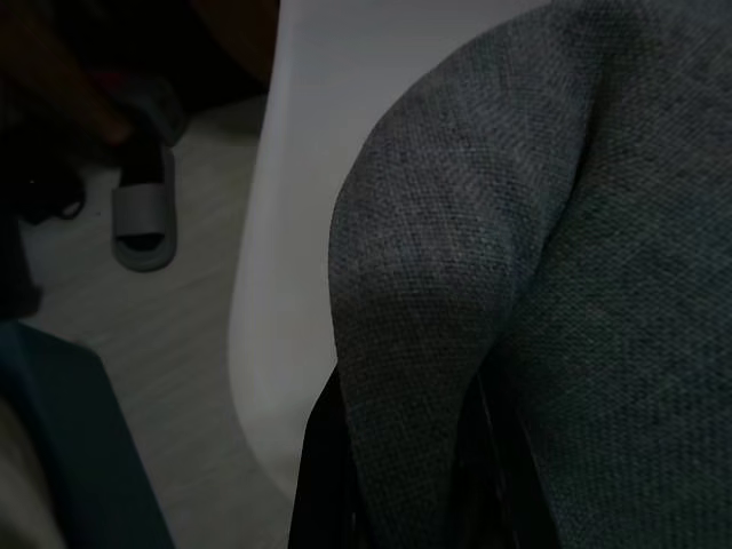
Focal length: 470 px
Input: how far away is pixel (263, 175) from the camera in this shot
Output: It's 34.0 cm away.
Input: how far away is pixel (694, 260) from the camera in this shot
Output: It's 7.2 cm away.
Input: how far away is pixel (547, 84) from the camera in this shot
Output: It's 7.8 cm away.
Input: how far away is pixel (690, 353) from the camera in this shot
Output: It's 7.3 cm away.
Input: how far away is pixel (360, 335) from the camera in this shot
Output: It's 6.6 cm away.
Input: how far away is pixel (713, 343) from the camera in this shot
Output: It's 7.2 cm away.
